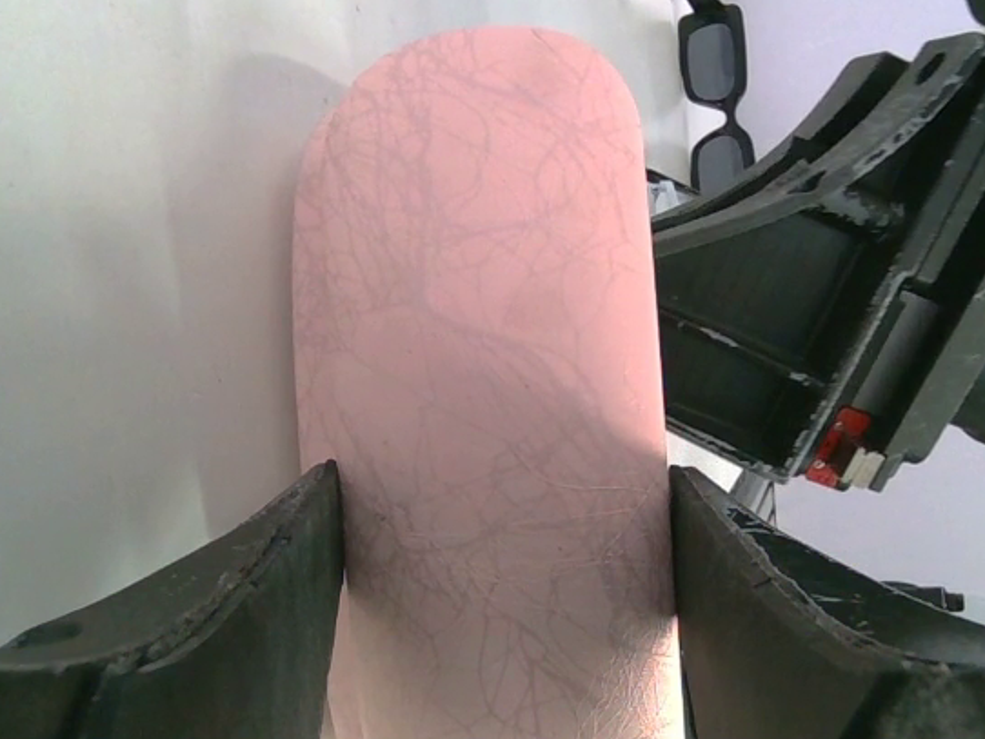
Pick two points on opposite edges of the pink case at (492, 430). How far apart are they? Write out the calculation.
Real span ≈ 6.7 cm
Edges: (299, 442), (662, 420)
Span in the image = √((662 − 299)² + (442 − 420)²) = 364 px
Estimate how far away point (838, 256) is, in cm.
17.5
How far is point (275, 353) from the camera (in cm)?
16.9
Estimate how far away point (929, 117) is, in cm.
15.5
